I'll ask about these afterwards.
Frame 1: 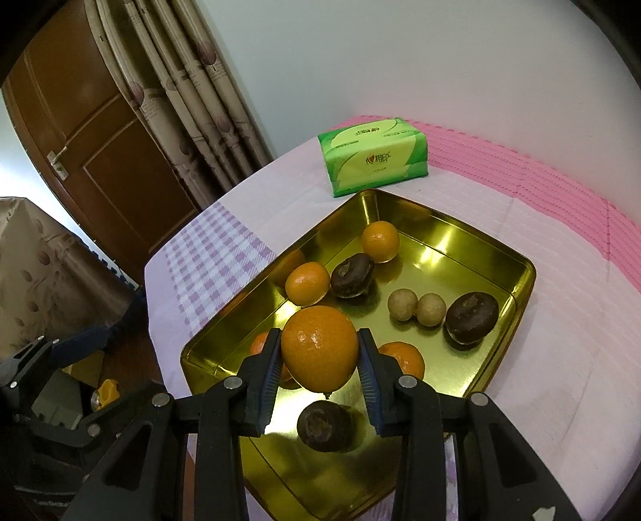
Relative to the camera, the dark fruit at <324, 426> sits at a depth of 13.5 cm.
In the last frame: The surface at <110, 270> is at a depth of 97.0 cm.
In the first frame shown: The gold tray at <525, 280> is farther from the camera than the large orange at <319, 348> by 3.7 cm.
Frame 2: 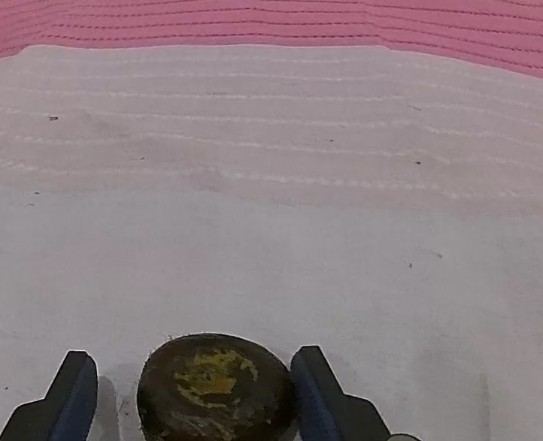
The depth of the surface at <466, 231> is 16.0 cm.
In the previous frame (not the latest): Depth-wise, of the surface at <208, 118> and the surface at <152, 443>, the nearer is the surface at <152, 443>.
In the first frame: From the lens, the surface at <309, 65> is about 48.8 cm away.
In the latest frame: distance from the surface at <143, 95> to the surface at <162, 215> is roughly 8.6 cm
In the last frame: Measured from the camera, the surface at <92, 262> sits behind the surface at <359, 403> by 5.5 cm.
